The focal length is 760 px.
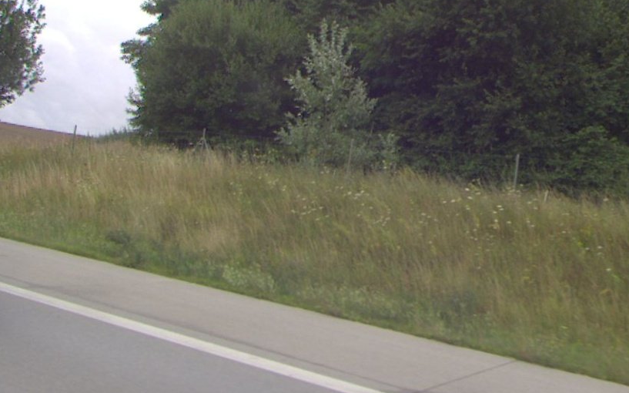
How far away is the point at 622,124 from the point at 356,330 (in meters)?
22.1

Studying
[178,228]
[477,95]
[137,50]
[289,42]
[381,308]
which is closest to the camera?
[381,308]

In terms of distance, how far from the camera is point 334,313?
9.74 metres

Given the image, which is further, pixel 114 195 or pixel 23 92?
pixel 23 92

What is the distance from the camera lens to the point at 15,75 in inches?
1395

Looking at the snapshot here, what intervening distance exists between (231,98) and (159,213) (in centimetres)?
1742

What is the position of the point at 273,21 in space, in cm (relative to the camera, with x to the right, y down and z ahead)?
(-187, -801, 3636)

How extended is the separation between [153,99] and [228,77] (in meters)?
5.60

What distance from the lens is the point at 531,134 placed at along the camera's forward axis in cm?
2675

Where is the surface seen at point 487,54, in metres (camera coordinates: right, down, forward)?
(6.39, -5.02, 27.49)

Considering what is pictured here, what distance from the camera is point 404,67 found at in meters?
29.9

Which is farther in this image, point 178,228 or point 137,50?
point 137,50

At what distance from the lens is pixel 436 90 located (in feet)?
116

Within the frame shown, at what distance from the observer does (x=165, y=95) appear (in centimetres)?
3664

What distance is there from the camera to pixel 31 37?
36.5 metres

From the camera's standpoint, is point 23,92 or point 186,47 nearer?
point 186,47

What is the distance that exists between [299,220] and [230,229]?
153 cm

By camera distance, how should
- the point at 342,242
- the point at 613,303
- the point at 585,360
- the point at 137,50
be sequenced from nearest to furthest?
the point at 585,360 → the point at 613,303 → the point at 342,242 → the point at 137,50

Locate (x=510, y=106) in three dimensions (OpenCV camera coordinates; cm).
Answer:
(711, -311, 2706)

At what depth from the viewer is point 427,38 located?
1129 inches

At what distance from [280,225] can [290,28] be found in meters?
27.8

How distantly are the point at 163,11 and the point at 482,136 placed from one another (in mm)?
22700

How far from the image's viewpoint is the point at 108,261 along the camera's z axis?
1217cm
